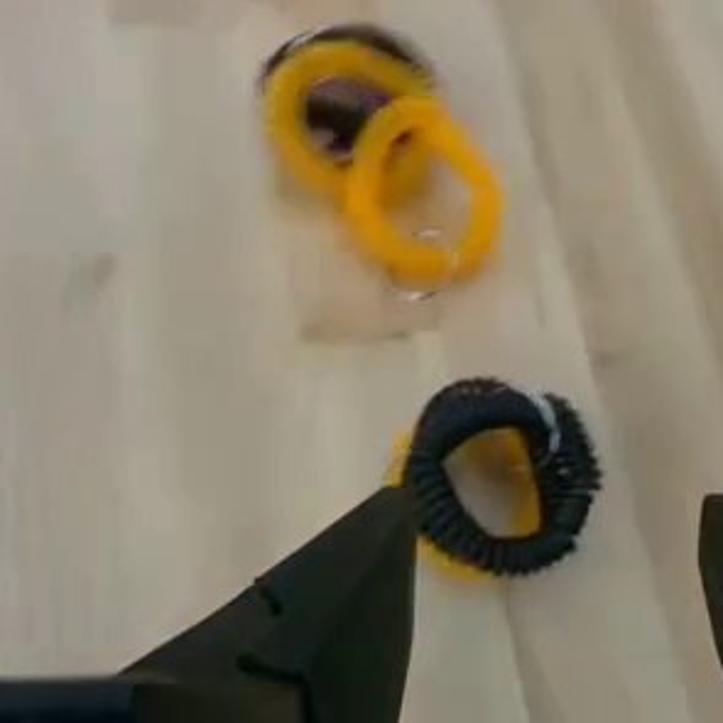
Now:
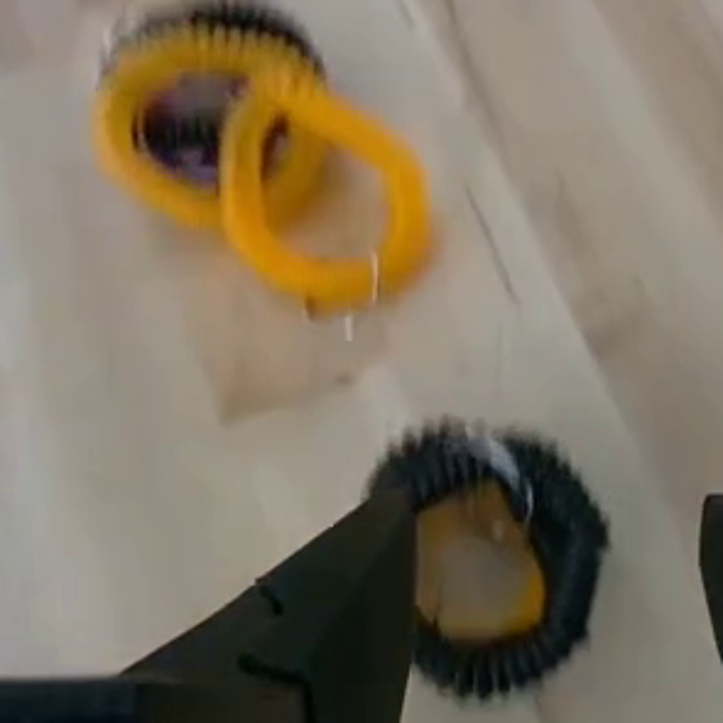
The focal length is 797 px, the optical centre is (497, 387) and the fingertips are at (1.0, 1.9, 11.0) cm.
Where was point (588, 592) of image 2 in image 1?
[581, 521]
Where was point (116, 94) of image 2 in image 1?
[287, 77]
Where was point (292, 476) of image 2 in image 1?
[349, 398]
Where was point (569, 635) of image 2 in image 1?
[563, 542]
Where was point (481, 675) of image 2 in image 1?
[491, 559]
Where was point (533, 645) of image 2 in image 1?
[534, 544]
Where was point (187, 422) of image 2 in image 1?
[269, 336]
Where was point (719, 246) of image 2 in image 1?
[692, 318]
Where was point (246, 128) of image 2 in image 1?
[382, 131]
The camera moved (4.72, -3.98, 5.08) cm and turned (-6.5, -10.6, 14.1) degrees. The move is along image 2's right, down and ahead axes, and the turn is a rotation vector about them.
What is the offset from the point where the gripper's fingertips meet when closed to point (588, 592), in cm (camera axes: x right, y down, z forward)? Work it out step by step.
In image 1: (581, 521)
Lens distortion: small
With the camera's turn undone = (581, 521) rotated by (6.5, 10.6, -14.1) degrees = (752, 390)
Parallax in y = 390 - 592 = -202 px
Pixels from centre = 390 - 387 = 3 px
Depth = (focal length * move down - pixels from centre * move ahead) / parallax = (797 * (-3.98) - 3 * 5.08) / (-202) = (-3172.06 - 15.24) / (-202) = -3187.3 / (-202) = 15.8 cm
Right of the camera = (x - centre x) * depth / focal length = (588 - 497) * 15.8 / 797 = 1.8 cm
Down from the camera = (y - centre y) * depth / focal length = (592 - 387) * 15.8 / 797 = 4.1 cm
From the fingertips = (right, down, depth) - fingertips = (1.8, 4.1, 15.8) - (1.0, 1.9, 11.0) = (0.8, 2.2, 4.8) cm
Between the fingers? no
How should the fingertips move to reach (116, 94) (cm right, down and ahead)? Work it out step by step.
In image 1: (287, 77)
Lens distortion: small
With the camera's turn undone = (287, 77) rotated by (6.5, 10.6, -14.1) degrees = (352, 28)
Parallax in x = 352 - 116 = 236 px
Pixels from centre = 352 - 497 = -145 px
Depth = (focal length * move right - pixels from centre * move ahead) / parallax = (797 * 4.72 - (-145) * 5.08) / 236 = (3761.84 - (-736.6)) / 236 = 4498.44 / 236 = 19.1 cm
Right of the camera = (x - centre x) * depth / focal length = (116 - 497) * 19.1 / 797 = -9.1 cm
Down from the camera = (y - centre y) * depth / focal length = (94 - 387) * 19.1 / 797 = -7.0 cm
From the fingertips = (right, down, depth) - fingertips = (-9.1, -7.0, 19.1) - (1.0, 1.9, 11.0) = (-10.1, -8.9, 8.1) cm
Between the fingers? no
